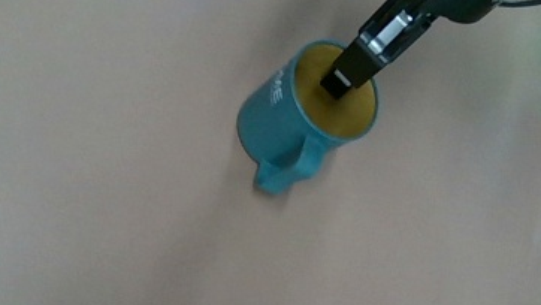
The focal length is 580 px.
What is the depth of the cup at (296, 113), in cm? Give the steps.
Real size: about 7.2 cm
Edges: (269, 81), (329, 150)
Size in the image = sqrt((329 - 269)^2 + (150 - 81)^2) = 91 px
Depth = focal length * real size / size in the image = 580 * 7.2 / 91 = 45.9 cm
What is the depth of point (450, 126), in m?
0.636
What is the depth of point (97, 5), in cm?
46.5
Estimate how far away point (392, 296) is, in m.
0.537
